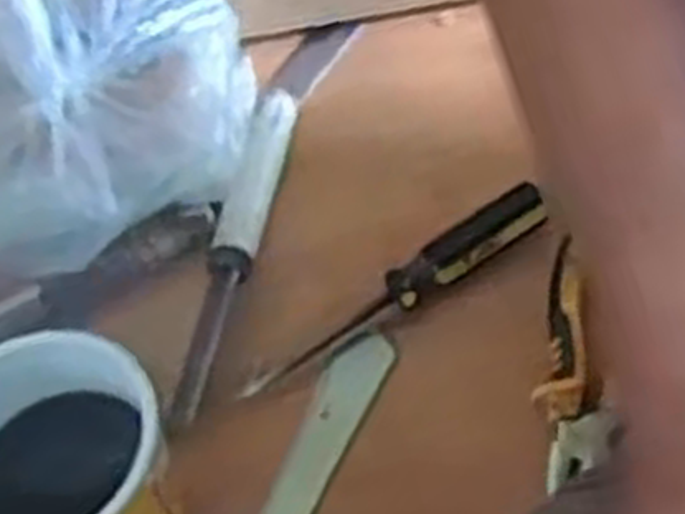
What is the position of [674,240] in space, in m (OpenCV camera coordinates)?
(0.077, -0.004, 0.300)

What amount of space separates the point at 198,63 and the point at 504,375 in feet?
0.708

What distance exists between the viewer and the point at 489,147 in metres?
0.662

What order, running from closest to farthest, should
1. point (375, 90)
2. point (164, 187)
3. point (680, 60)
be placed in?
point (680, 60), point (164, 187), point (375, 90)

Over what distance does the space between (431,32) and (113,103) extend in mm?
180

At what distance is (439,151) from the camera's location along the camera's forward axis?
0.665 meters

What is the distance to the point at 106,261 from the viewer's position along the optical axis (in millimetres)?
643

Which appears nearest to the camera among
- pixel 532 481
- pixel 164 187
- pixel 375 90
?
pixel 532 481

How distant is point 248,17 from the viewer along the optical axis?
0.708m

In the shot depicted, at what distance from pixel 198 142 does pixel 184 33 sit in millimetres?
63

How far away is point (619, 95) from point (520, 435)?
0.286m

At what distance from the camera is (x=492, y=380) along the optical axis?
59.0cm

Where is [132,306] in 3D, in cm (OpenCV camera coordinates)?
(-9.8, 2.3, 64.9)

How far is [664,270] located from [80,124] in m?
0.391

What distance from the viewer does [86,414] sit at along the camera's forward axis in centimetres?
56.5

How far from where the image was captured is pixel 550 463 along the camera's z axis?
1.816ft

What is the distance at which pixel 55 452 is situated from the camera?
55.2cm

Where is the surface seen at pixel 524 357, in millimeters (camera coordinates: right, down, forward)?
(82, 46, 590)

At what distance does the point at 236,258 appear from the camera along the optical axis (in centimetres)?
63.5

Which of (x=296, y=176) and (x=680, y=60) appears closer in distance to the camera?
(x=680, y=60)

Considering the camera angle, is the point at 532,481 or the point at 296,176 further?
the point at 296,176

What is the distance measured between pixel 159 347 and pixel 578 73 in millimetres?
371

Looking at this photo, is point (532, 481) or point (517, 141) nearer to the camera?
point (532, 481)
